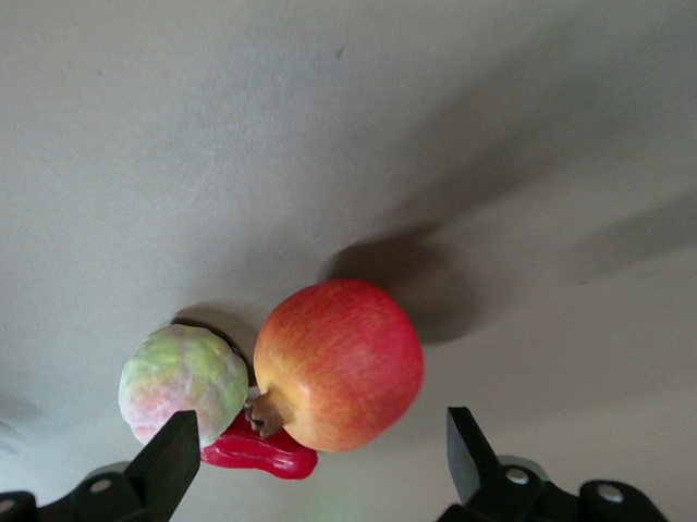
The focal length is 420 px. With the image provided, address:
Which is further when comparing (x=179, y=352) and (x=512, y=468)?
(x=179, y=352)

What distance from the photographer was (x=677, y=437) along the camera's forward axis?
0.224m

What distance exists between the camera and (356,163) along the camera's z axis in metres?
0.182

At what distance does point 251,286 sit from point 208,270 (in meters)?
0.027

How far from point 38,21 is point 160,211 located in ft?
0.314

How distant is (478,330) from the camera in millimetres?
218

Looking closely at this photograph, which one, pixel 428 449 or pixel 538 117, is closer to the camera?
pixel 538 117

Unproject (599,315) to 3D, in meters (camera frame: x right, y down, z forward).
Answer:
(0.115, 0.025, 0.194)

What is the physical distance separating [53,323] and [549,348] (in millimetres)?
354

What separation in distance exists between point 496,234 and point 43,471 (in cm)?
66.4

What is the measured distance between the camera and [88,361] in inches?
13.77

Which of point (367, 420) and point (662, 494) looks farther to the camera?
point (662, 494)

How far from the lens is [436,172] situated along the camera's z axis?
175mm

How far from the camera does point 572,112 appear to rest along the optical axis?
0.489ft

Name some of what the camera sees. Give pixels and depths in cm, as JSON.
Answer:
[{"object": "fruit", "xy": [340, 363], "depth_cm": 17.1}]

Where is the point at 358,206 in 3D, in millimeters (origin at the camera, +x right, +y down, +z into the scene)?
(4, -26, 194)

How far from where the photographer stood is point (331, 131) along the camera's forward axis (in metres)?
0.177

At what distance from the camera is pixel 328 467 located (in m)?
0.343
